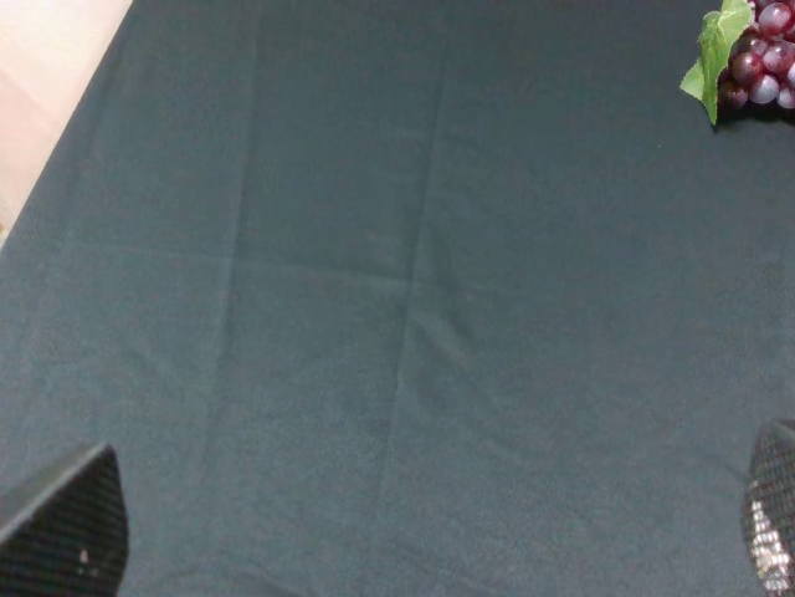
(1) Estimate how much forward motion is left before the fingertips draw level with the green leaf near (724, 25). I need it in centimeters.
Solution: Looks like 39.2 centimeters.
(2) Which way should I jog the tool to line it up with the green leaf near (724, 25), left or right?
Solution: I'd say right.
